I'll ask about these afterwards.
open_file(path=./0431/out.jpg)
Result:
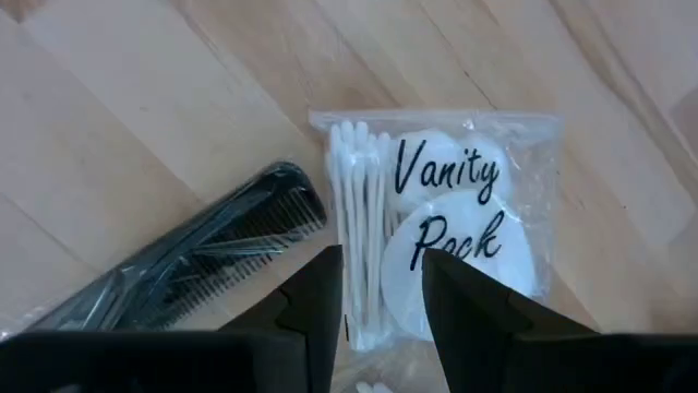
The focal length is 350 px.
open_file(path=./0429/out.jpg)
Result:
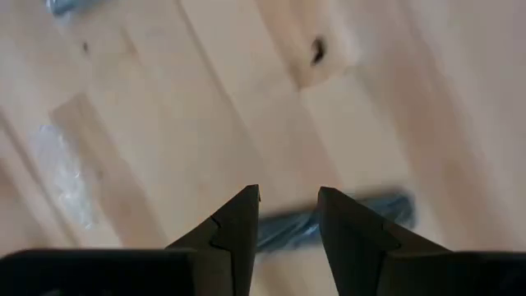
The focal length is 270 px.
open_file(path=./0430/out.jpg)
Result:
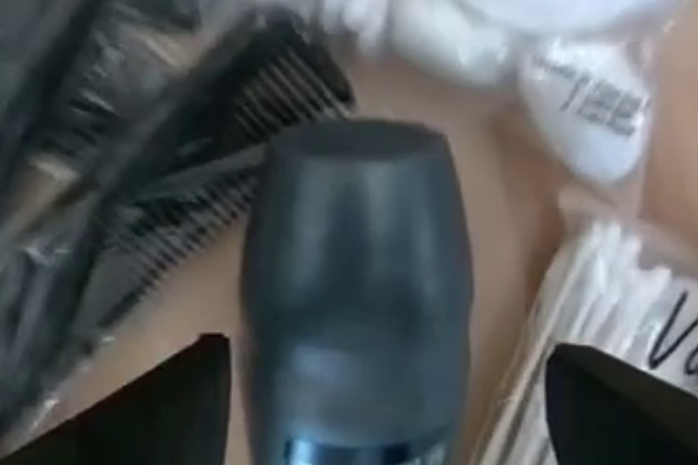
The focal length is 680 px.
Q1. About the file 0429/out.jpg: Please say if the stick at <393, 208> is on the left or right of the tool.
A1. right

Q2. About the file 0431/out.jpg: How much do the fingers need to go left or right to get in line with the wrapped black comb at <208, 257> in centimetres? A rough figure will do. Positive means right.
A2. -6

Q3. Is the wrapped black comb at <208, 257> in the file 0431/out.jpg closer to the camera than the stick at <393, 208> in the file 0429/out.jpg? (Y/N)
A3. Y

